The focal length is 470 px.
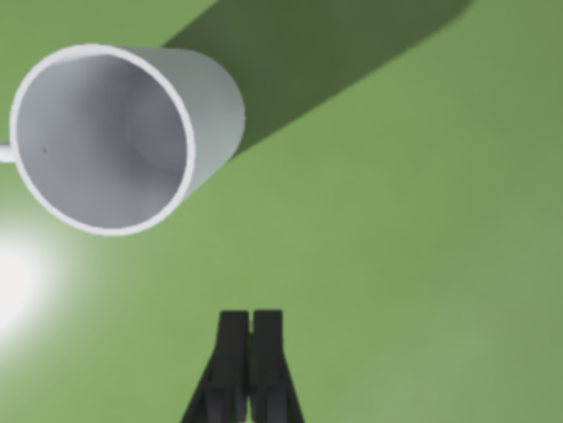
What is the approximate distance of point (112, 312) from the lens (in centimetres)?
36.9

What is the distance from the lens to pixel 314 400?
1.220 feet

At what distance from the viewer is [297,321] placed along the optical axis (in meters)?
0.35

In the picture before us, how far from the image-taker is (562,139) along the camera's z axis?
0.29 m

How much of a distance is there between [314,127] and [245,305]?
0.468ft

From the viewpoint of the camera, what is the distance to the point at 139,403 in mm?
394

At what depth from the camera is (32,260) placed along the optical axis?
1.193ft

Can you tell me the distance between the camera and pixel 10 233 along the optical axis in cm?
35.8

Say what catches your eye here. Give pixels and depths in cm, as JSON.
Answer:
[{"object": "mug", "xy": [122, 132], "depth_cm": 31.2}]

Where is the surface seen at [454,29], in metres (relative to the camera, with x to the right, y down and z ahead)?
(0.105, -0.111, 0.275)

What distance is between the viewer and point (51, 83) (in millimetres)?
220

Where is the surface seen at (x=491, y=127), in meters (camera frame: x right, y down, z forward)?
(0.133, -0.054, 0.291)
